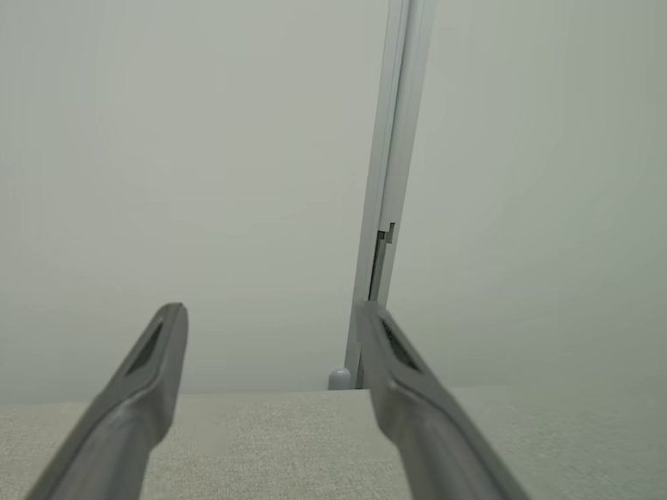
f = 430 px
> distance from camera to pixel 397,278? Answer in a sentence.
The z-distance from the camera to pixel 397,278 is 74.3 centimeters.
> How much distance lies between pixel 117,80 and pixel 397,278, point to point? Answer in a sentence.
The Euclidean distance from pixel 117,80 to pixel 397,278 measures 52.1 centimeters.
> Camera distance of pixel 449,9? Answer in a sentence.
The camera sees pixel 449,9 at a depth of 63.7 centimeters.
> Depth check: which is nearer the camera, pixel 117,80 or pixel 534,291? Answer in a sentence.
Of pixel 117,80 and pixel 534,291, nearest the camera position is pixel 117,80.
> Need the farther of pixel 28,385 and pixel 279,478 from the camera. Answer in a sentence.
Comparing how far pixel 28,385 and pixel 279,478 are from the camera, the farther is pixel 28,385.
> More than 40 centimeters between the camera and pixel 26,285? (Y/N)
Y.
